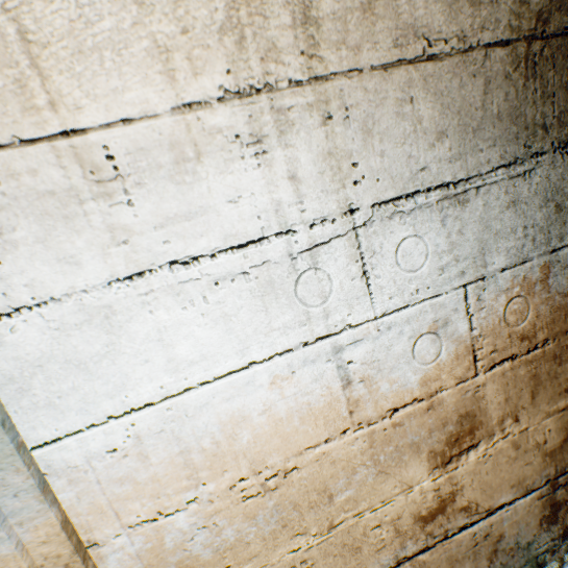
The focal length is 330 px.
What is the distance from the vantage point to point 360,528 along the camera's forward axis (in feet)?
3.77

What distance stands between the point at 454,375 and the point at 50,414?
3.93 feet

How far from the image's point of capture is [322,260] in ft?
3.09

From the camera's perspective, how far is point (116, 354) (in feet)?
2.84

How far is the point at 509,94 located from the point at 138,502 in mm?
1600

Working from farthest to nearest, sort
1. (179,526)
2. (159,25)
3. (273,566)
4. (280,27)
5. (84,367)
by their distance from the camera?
(273,566) > (179,526) > (84,367) > (280,27) > (159,25)

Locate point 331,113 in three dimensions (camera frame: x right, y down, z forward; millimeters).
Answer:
(127, -444, 862)

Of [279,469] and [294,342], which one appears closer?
[294,342]

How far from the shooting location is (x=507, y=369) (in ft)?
3.84

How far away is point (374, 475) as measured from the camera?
1.12 metres

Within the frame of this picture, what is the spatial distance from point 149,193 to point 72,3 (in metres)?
0.37

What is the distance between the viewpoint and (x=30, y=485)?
843 millimetres

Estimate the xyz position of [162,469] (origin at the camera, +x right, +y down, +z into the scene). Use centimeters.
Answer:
(-34, 52, 95)

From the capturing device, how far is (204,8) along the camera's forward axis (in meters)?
0.73

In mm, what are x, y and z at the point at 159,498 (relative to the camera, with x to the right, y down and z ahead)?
(-347, 607, 963)

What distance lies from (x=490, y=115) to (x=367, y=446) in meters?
1.11

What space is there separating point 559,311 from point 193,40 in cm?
144

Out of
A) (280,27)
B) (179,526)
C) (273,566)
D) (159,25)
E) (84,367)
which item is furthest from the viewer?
(273,566)

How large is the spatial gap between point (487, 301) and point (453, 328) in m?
0.15

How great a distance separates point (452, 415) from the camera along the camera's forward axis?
1.15m

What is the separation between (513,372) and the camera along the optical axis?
1.18 meters

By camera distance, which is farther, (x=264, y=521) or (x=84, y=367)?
(x=264, y=521)

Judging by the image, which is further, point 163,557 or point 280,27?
point 163,557
